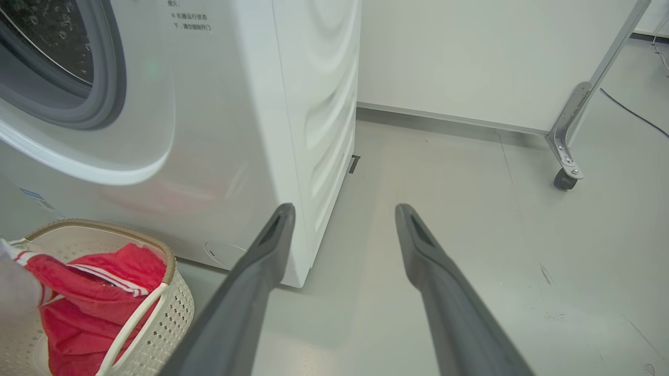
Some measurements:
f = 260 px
1. Calculate the distance from the surface at (164, 196) to the basket seen at (178, 308). Measure in inches.
Around 6.9 inches
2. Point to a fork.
Not in frame
3. Depth reading at the metal frame leg seen at (565, 122)? Measure in inches.
Around 28.2 inches
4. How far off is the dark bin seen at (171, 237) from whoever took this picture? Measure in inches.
Can't see any dark bin
5. What's the camera's distance to the perforated drum seen at (47, 31)? Measure in inches.
Around 13.4 inches
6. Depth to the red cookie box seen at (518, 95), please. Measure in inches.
No red cookie box in this image
